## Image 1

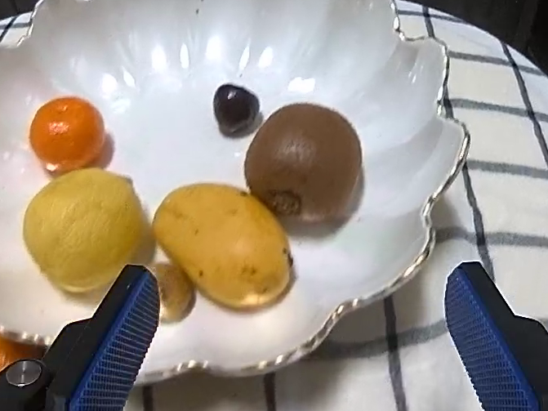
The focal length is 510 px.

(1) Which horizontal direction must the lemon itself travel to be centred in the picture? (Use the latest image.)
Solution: Right.
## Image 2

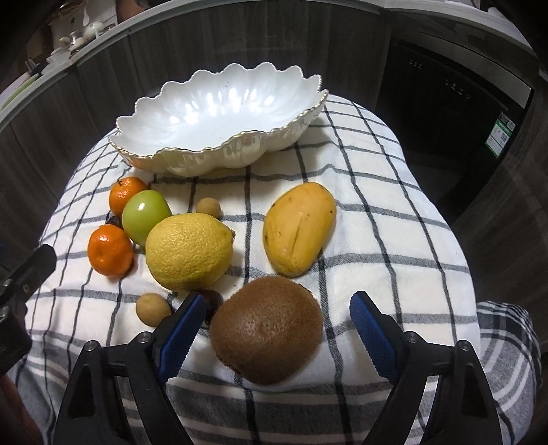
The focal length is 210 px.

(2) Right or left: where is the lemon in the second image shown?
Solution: Left.
